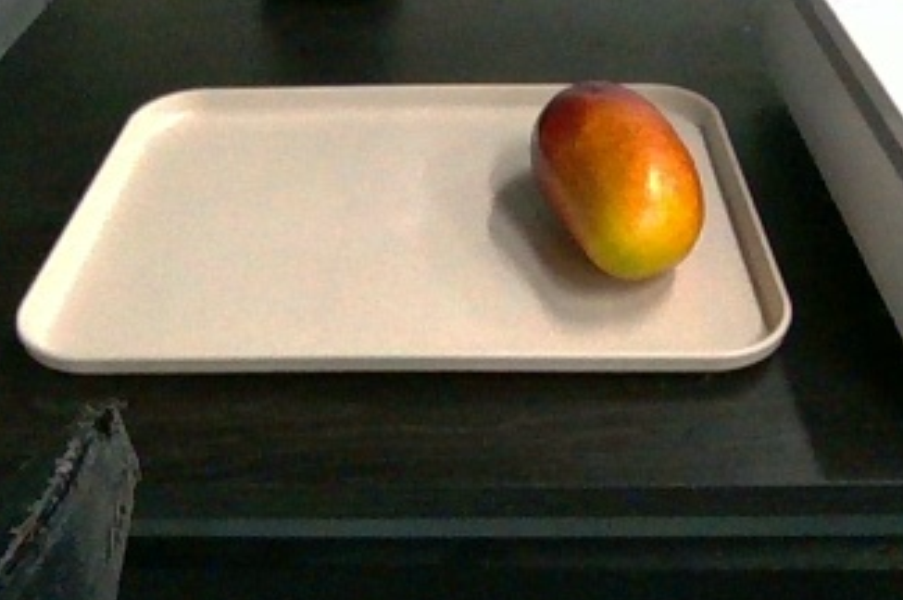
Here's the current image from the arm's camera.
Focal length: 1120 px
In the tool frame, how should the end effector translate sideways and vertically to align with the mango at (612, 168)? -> It's 4.6 centimetres to the right and 15.6 centimetres down.
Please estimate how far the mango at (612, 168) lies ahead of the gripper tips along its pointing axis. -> Something like 30.7 centimetres.
